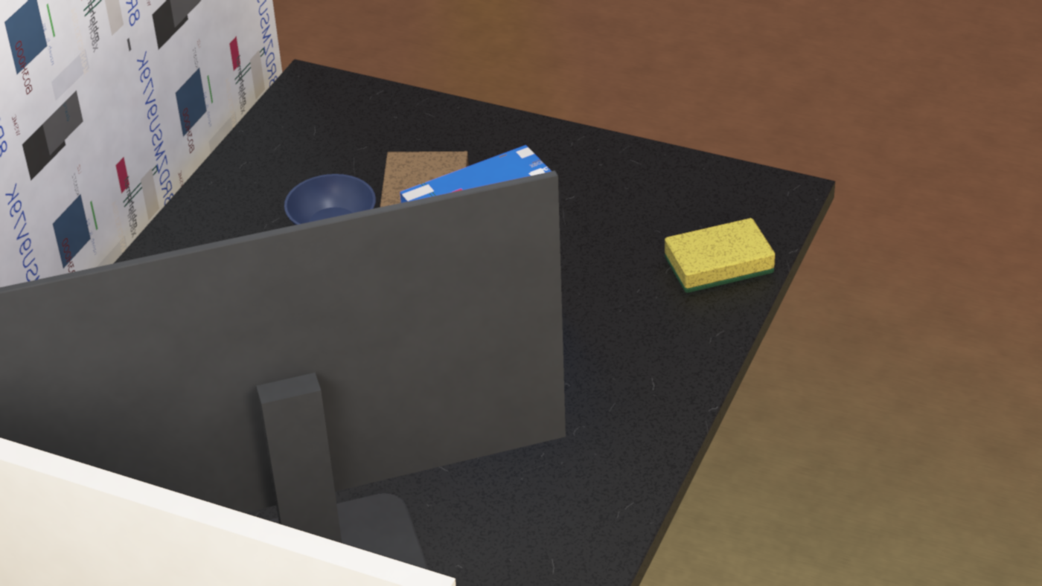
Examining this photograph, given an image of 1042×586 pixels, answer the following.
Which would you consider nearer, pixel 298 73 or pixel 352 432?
pixel 352 432

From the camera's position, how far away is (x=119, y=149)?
8.027ft

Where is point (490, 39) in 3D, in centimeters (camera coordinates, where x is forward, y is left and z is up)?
(391.4, 5.9, 48.8)

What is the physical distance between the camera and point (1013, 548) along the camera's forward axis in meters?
2.895

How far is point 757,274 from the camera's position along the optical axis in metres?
2.376

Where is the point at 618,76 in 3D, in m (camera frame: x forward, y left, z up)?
(3.804, -0.182, 0.403)

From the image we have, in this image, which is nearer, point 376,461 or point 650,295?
point 376,461

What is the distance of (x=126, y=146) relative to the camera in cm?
246.1

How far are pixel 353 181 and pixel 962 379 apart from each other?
1.143 metres

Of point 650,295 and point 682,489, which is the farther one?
point 650,295

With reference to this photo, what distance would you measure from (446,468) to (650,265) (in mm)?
398

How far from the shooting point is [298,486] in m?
1.921

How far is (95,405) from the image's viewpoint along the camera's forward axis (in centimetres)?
182.1

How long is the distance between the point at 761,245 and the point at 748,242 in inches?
0.64

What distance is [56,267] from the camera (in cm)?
237.8

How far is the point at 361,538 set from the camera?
2.078 meters

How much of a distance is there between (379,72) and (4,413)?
2.119 m
